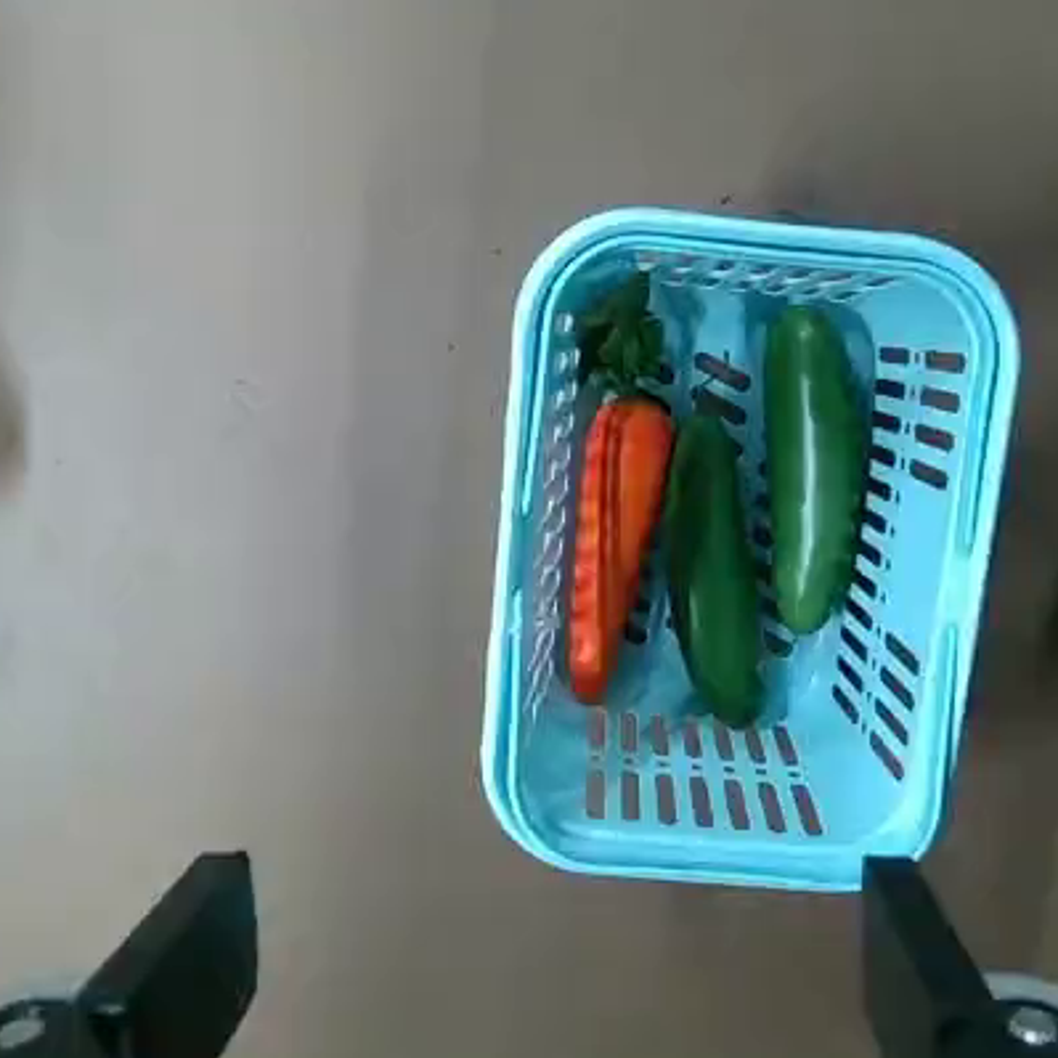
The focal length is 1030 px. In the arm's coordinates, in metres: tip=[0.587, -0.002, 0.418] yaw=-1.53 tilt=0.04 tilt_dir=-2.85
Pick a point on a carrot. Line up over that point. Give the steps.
Carrot: pixel (627, 454)
Spot straight below the gripper: (598, 498)
Error right in the picture ≈ 0.014 m
Error up in the picture ≈ 0.022 m
Picture right, in the arm's axes = (cos(yaw), sin(yaw)) = (cos(-1.53), sin(-1.53)) = (0.041, -0.999)
Picture up, in the arm's axes = (-sin(yaw), cos(yaw)) = (0.999, 0.041)
Move = error right × picture right + error up × picture up = 0.014 × (0.041, -0.999) + 0.022 × (0.999, 0.041) = (0.023, -0.013) m
Target = tip + move = (0.587, -0.002) + (0.023, -0.013) = (0.610, -0.015) m
Distance to move = √(0.023² + (-0.013)²) = 0.026 m
Already lined up (within 0.02 m)? 0.026 ≥ 0.02, so no
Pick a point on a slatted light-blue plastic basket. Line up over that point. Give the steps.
Slatted light-blue plastic basket: pixel (632, 786)
Spot straight below the gripper: (598, 498)
Error right in the picture ≈ 0.015 m
Error up in the picture ≈ -0.129 m
Picture right, in the arm's axes = (cos(yaw), sin(yaw)) = (cos(-1.53), sin(-1.53)) = (0.041, -0.999)
Picture up, in the arm's axes = (-sin(yaw), cos(yaw)) = (0.999, 0.041)
Move = error right × picture right + error up × picture up = 0.015 × (0.041, -0.999) + (-0.129) × (0.999, 0.041) = (-0.128, -0.020) m
Target = tip + move = (0.587, -0.002) + (-0.128, -0.020) = (0.459, -0.022) m
Distance to move = √((-0.128)² + (-0.020)²) = 0.130 m
Already lined up (within 0.02 m)? 0.130 ≥ 0.02, so no
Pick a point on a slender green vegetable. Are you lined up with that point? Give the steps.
Slender green vegetable: pixel (815, 420)
Spot straight below the gripper: (598, 498)
Error right in the picture ≈ 0.110 m
Error up in the picture ≈ 0.039 m
Picture right, in the arm's axes = (cos(yaw), sin(yaw)) = (cos(-1.53), sin(-1.53)) = (0.041, -0.999)
Picture up, in the arm's axes = (-sin(yaw), cos(yaw)) = (0.999, 0.041)
Move = error right × picture right + error up × picture up = 0.110 × (0.041, -0.999) + 0.039 × (0.999, 0.041) = (0.043, -0.108) m
Target = tip + move = (0.587, -0.002) + (0.043, -0.108) = (0.630, -0.110) m
Distance to move = √(0.043² + (-0.108)²) = 0.116 m
Lined up (within 0.02 m)? 0.116 ≥ 0.02, so no
